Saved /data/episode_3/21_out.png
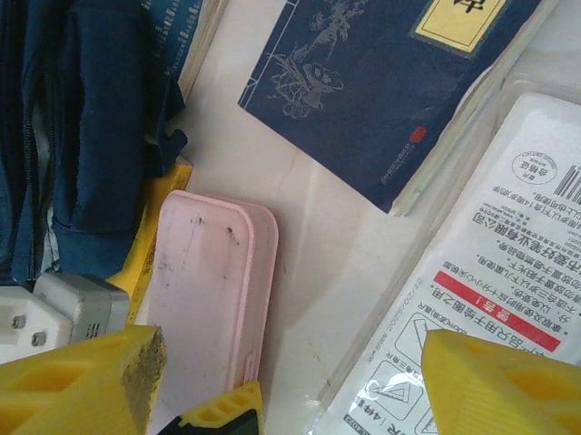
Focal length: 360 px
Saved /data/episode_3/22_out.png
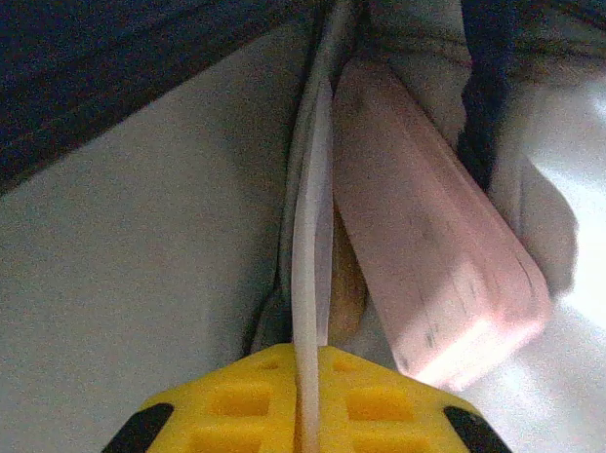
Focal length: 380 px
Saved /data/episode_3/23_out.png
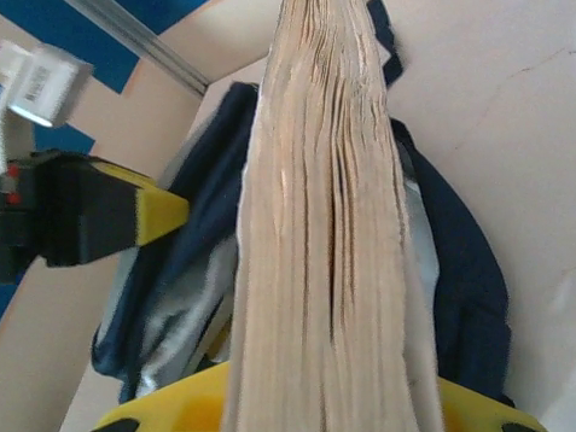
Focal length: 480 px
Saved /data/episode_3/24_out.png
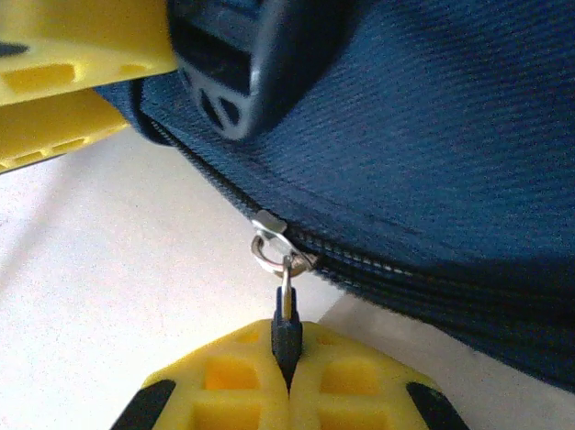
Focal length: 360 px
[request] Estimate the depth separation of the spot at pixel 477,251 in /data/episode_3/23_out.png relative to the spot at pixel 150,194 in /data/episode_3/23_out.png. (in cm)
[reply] The spot at pixel 477,251 in /data/episode_3/23_out.png is farther from the camera than the spot at pixel 150,194 in /data/episode_3/23_out.png by 4.5 cm.
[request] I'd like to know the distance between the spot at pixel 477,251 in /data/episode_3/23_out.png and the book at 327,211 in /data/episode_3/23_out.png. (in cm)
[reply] The distance of the spot at pixel 477,251 in /data/episode_3/23_out.png from the book at 327,211 in /data/episode_3/23_out.png is about 30.0 cm.
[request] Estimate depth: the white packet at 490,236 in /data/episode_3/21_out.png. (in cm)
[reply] The white packet at 490,236 in /data/episode_3/21_out.png is at a depth of 16.3 cm.
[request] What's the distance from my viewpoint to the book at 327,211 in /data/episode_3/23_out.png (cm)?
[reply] The scene depth at the book at 327,211 in /data/episode_3/23_out.png is 6.7 cm.
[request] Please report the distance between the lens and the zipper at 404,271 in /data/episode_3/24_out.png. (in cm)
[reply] Along the camera's viewing axis, the zipper at 404,271 in /data/episode_3/24_out.png is 7.5 cm out.
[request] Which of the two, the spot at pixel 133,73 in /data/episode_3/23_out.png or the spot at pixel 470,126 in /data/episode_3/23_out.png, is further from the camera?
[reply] Between the spot at pixel 133,73 in /data/episode_3/23_out.png and the spot at pixel 470,126 in /data/episode_3/23_out.png, the object deeper in the scene is the spot at pixel 133,73 in /data/episode_3/23_out.png.
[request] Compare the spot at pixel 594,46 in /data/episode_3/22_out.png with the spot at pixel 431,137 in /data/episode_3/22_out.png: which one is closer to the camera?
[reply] Of the spot at pixel 594,46 in /data/episode_3/22_out.png and the spot at pixel 431,137 in /data/episode_3/22_out.png, nearest the camera position is the spot at pixel 594,46 in /data/episode_3/22_out.png.
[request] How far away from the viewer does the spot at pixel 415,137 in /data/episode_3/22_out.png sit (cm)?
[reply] The spot at pixel 415,137 in /data/episode_3/22_out.png appears at a camera distance of 16.9 cm.
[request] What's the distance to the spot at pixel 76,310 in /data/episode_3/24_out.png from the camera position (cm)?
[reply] The spot at pixel 76,310 in /data/episode_3/24_out.png has a depth from the camera of 13.6 cm.
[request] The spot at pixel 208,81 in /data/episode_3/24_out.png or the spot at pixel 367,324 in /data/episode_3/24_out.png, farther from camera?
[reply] Looking at the spot at pixel 208,81 in /data/episode_3/24_out.png and the spot at pixel 367,324 in /data/episode_3/24_out.png, the one further back is the spot at pixel 367,324 in /data/episode_3/24_out.png.
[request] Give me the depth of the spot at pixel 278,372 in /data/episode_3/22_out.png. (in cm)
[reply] The picture puts the spot at pixel 278,372 in /data/episode_3/22_out.png at a depth of 7.5 cm.
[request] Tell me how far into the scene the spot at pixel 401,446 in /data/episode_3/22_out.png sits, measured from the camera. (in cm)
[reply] The distance from the camera to the spot at pixel 401,446 in /data/episode_3/22_out.png is 5.9 cm.
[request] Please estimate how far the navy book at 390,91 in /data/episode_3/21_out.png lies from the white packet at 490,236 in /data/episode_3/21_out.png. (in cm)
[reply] The actual distance between the navy book at 390,91 in /data/episode_3/21_out.png and the white packet at 490,236 in /data/episode_3/21_out.png is close to 8.4 cm.
